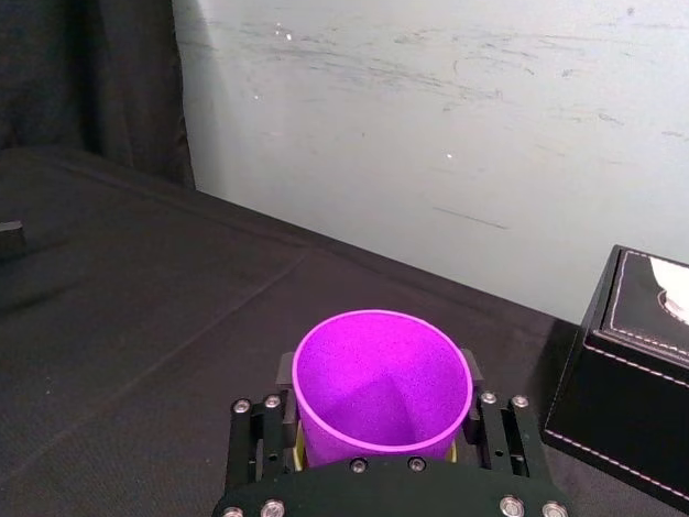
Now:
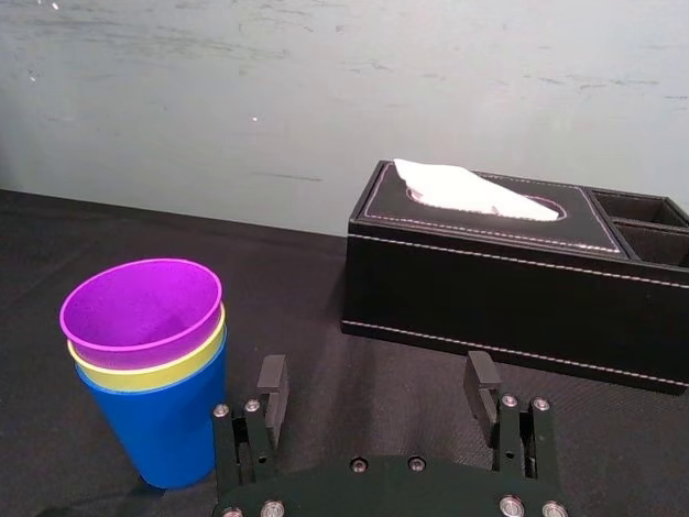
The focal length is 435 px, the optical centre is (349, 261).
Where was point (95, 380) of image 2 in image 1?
hidden
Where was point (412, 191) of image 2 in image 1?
[667, 301]
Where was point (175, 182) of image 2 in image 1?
[357, 204]
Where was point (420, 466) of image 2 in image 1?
on the gripper
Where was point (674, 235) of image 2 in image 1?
out of view
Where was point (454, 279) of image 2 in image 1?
out of view
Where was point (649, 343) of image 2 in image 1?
out of view
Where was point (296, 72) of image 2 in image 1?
[506, 114]
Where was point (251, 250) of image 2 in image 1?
[439, 308]
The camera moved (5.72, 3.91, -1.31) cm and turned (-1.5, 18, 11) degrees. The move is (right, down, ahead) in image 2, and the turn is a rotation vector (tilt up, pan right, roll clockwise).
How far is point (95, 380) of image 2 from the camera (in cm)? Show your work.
Match in image 1: hidden, so can't triangulate
Depth by eye ≈ 16.9 cm
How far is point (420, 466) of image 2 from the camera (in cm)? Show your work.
Match in image 1: it moves with the camera, so can't triangulate
Depth by eye ≈ 12.3 cm
